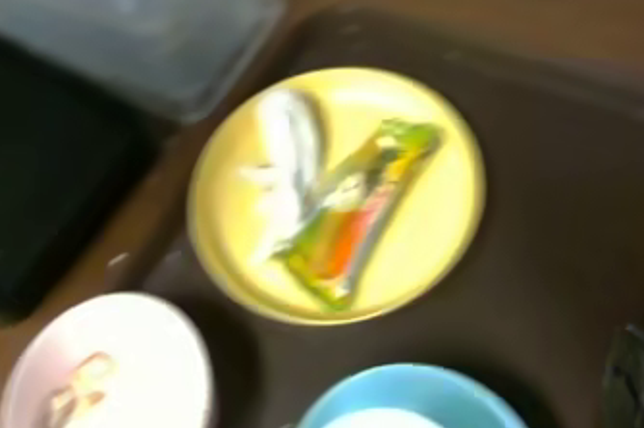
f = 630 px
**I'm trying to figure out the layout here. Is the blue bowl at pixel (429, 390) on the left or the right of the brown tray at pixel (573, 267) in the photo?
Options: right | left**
left

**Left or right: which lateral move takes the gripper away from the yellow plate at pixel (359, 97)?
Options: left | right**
left

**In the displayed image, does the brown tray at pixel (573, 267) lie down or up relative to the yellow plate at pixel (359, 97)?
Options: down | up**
down

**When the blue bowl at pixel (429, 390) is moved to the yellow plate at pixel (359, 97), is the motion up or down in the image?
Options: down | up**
up

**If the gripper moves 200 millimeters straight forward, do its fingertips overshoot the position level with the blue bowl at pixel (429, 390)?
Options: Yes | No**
Yes

